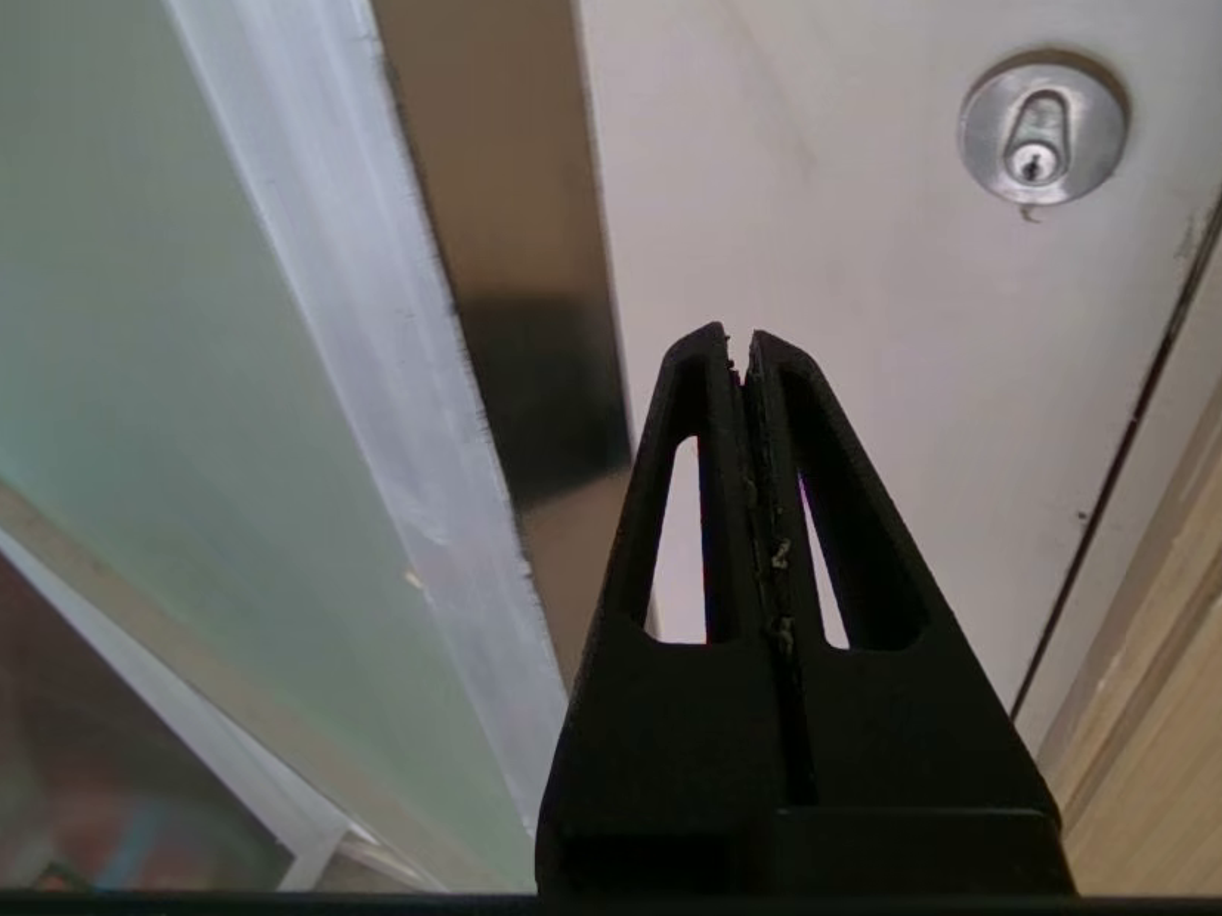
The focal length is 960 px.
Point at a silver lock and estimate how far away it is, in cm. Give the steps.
Pixel: (1043, 113)
Edges: (960, 138), (1126, 123)
Apparent size = √((1126 − 960)² + (138 − 123)²) = 167 px
Physical size ≈ 4.8 cm
Distance from the camera = focal length × physical size ÷ apparent size = 960 × 4.8 ÷ 167 = 27.6 cm
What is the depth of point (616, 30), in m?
0.33
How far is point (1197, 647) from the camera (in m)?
0.21
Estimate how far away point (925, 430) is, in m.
0.40
